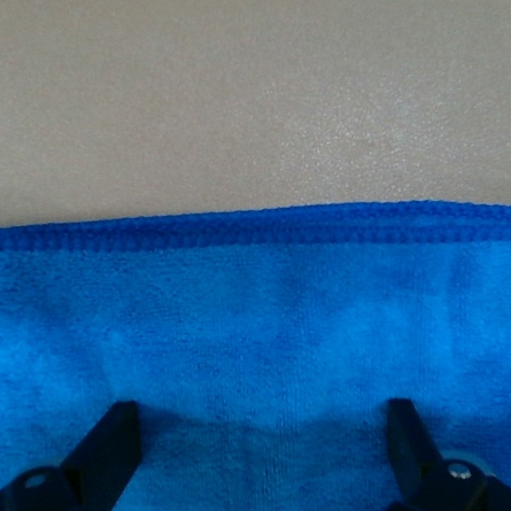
Operator: The cloth at pixel (289, 306), left or right of the fingertips, and how much?
Robot: Right by 0.010 meters
Operator: Distance of the cloth at pixel (289, 306) from the lens?
Robot: Approximately 0.139 meters
